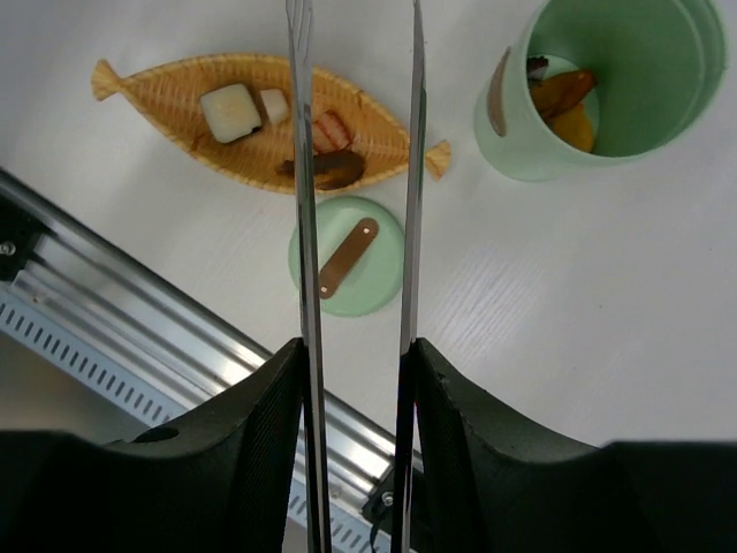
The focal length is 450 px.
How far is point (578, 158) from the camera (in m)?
0.247
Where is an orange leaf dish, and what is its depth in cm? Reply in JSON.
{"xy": [151, 86], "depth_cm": 36.5}
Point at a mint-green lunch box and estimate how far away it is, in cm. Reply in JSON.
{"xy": [610, 93], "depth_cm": 34.8}
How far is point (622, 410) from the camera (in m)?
0.421
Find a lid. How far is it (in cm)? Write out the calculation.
Location: (347, 257)
Endpoints: (360, 198), (360, 316)
Size in pixels = 316 - 198 = 118 px
Real size: about 10.3 cm
Depth = focal length * real size / size in pixels = 450 * 10.3 / 118 = 39.3 cm
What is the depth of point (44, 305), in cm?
44.1
